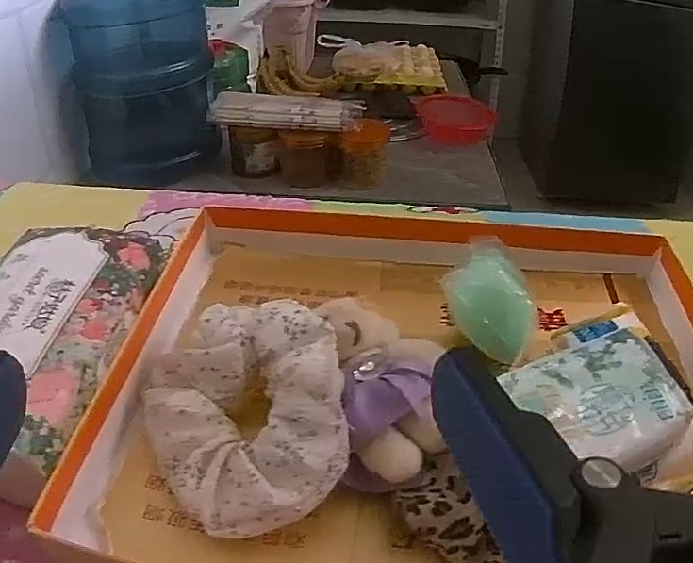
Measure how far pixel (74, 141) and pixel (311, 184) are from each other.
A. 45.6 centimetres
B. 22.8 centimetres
A. 45.6 centimetres
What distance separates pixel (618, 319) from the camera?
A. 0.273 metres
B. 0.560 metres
A. 0.273 metres
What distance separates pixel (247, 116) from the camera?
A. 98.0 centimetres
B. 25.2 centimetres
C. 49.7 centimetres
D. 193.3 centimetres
A. 98.0 centimetres
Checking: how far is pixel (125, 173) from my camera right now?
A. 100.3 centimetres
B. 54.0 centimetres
A. 100.3 centimetres
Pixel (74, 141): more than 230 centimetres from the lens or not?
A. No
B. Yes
A. No
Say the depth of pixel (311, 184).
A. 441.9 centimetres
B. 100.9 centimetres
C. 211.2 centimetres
B. 100.9 centimetres
